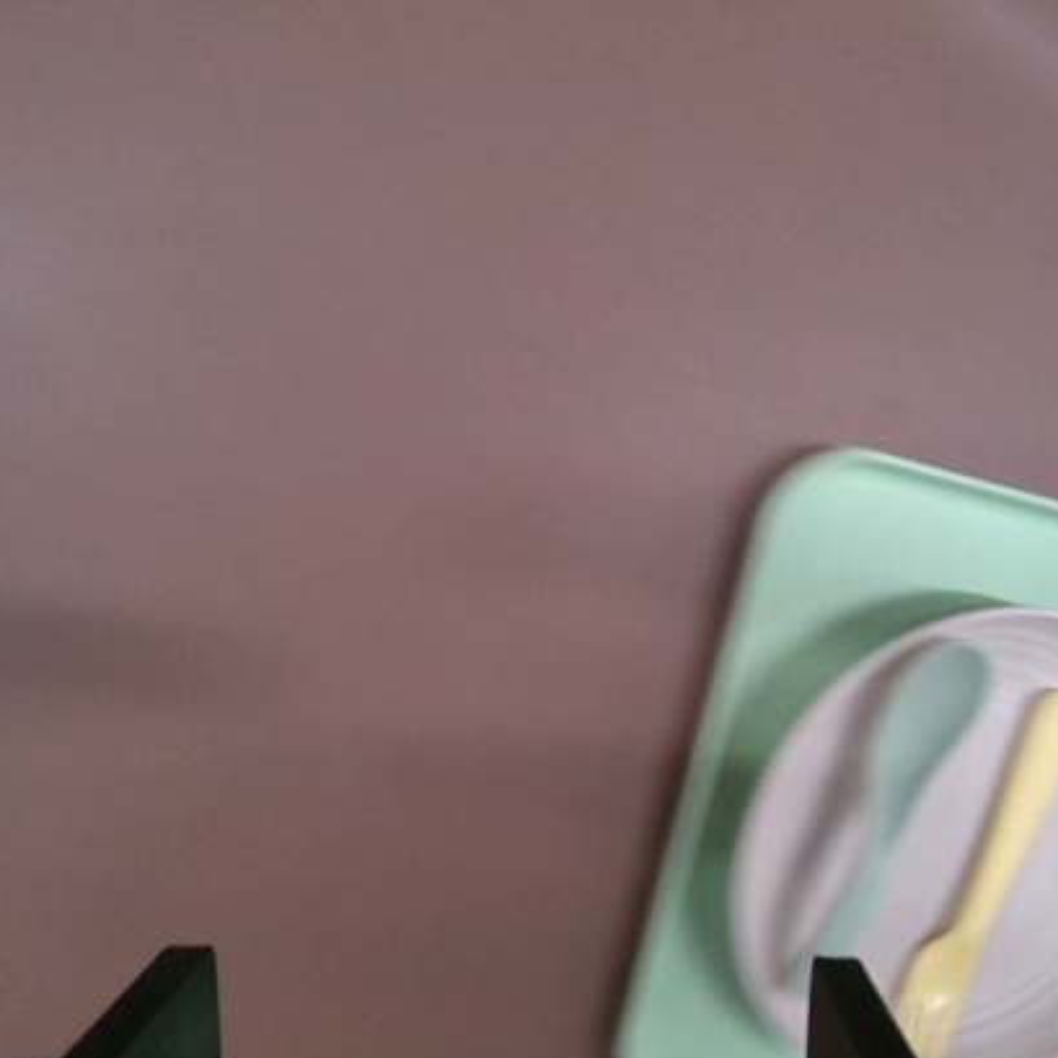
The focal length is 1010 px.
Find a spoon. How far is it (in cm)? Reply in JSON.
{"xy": [935, 697], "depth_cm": 36.8}
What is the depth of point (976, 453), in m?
0.36
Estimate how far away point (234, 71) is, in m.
0.29
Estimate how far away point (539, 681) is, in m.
0.35
